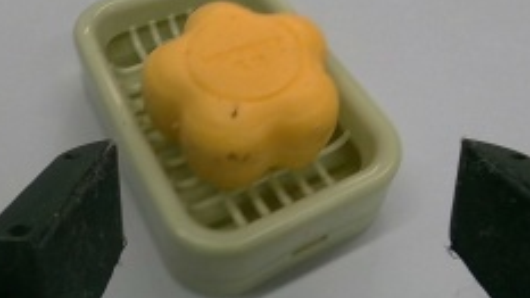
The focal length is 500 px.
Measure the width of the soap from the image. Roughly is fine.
roughly 6 cm
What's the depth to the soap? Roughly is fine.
It's 15 cm away.
